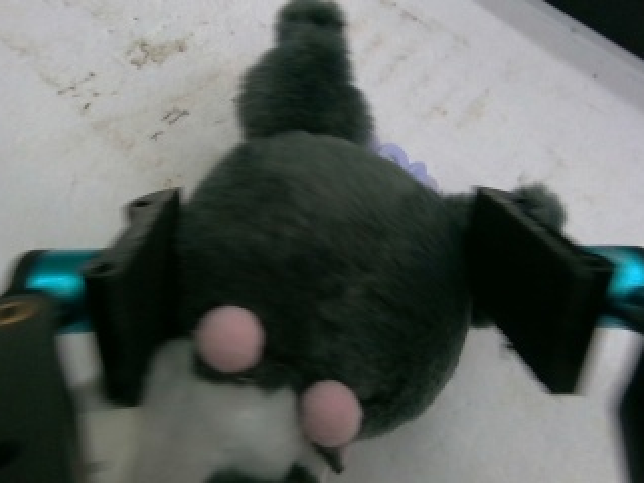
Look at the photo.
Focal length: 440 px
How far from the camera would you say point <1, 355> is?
about 5.8 cm
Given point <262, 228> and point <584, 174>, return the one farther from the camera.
point <584, 174>
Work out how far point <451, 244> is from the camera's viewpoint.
about 9.0 cm
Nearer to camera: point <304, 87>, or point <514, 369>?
point <304, 87>
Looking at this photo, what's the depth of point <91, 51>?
about 15.4 cm
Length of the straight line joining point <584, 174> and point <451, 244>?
about 9.1 cm
